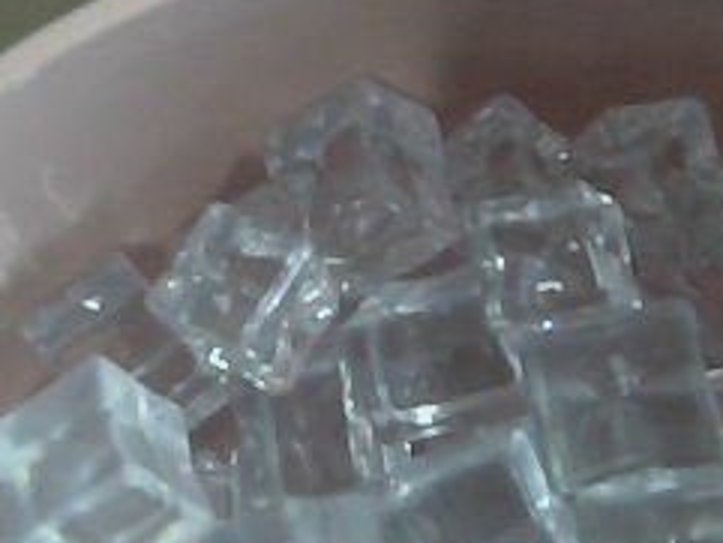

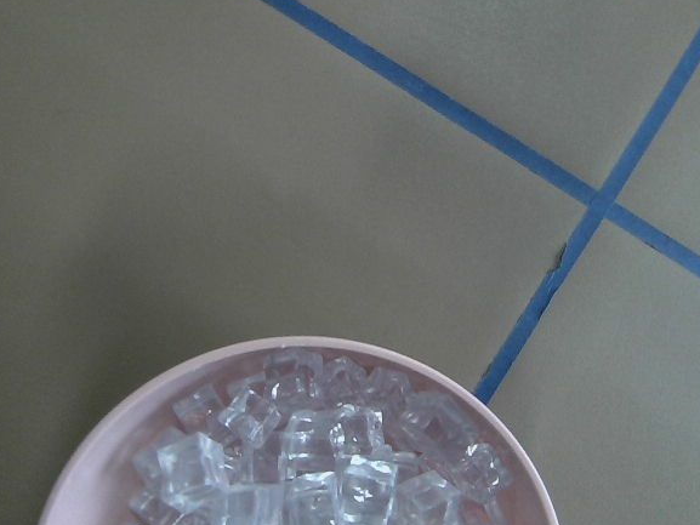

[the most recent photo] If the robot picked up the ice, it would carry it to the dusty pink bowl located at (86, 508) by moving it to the left in the frame.
